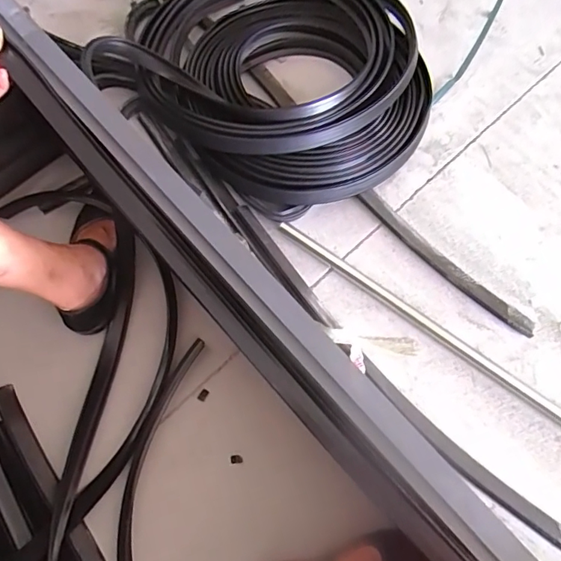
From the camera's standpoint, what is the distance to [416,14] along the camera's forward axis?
36.99 inches

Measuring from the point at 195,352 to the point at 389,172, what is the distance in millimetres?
442

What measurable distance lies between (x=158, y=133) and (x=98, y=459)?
0.571 metres

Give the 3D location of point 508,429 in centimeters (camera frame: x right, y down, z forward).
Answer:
(34.4, 22.4, 72.1)

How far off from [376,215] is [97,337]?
1.639 ft

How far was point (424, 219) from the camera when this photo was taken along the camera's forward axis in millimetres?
824

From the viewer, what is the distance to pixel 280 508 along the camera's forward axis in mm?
694

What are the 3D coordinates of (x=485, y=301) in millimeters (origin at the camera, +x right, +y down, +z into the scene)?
(331, 34, 779)

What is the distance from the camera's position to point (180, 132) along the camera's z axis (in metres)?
0.827

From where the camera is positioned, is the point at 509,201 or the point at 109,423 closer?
the point at 109,423

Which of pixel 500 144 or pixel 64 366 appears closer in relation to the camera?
pixel 64 366

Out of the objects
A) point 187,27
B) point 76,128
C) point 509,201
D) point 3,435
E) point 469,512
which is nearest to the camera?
point 469,512

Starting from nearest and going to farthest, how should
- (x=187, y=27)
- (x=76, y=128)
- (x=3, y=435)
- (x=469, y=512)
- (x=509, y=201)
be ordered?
1. (x=469, y=512)
2. (x=76, y=128)
3. (x=3, y=435)
4. (x=509, y=201)
5. (x=187, y=27)

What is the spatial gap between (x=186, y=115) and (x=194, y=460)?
0.545 m

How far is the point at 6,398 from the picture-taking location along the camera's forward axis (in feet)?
2.417

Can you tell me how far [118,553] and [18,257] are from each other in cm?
43.4

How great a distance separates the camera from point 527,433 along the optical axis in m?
0.719

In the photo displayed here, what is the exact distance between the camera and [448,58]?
91.5cm

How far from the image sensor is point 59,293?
2.186 ft

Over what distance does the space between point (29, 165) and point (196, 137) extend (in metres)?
0.307

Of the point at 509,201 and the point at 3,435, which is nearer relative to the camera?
the point at 3,435

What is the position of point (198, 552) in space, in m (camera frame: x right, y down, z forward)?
(-0.118, 0.391, 0.680)

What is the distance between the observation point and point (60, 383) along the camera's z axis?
0.747m
